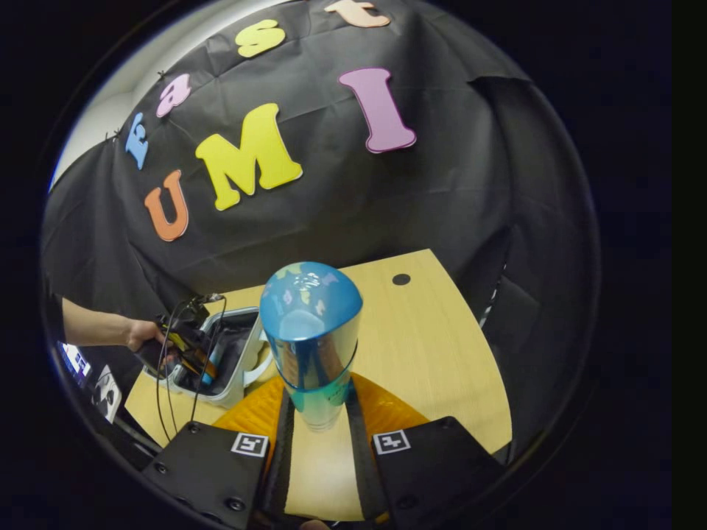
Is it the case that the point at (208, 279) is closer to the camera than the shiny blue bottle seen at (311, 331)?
nope
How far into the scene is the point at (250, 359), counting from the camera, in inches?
around 18.6 inches
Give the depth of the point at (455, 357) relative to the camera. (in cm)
around 43.5 centimeters
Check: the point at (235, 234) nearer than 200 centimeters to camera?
yep
